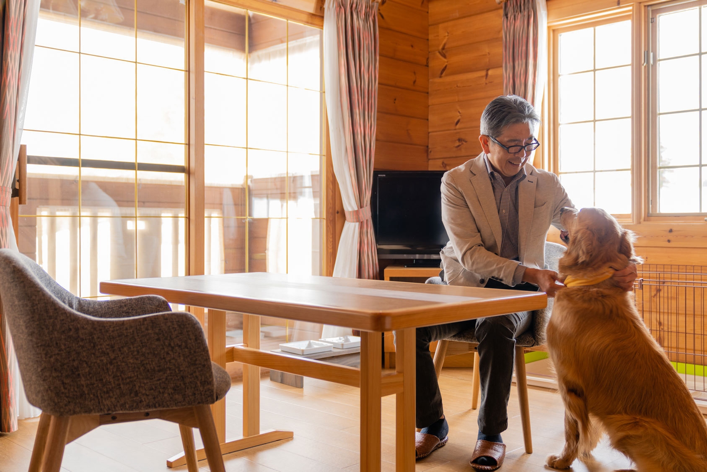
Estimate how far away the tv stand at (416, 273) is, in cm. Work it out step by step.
Endpoints: (383, 272), (439, 272)
Actual size ~ 35.0 cm
Size in the image = 439 - 383 = 56 px
Focal length ~ 630 px
Depth = focal length * actual size / size in the image = 630 * 35.0 / 56 = 393.8 cm
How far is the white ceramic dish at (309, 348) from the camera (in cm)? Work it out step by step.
Endpoints: (281, 350), (332, 344)
Actual size ~ 27.8 cm
Size in the image = sqrt((332 - 281)**2 + (350 - 344)**2) = 51 px
Depth = focal length * actual size / size in the image = 630 * 27.8 / 51 = 343.4 cm
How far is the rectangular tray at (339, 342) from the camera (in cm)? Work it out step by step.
Endpoints: (319, 341), (358, 336)
Actual size ~ 22.9 cm
Size in the image = sqrt((358 - 319)**2 + (341 - 336)**2) = 39 px
Depth = focal length * actual size / size in the image = 630 * 22.9 / 39 = 369.9 cm
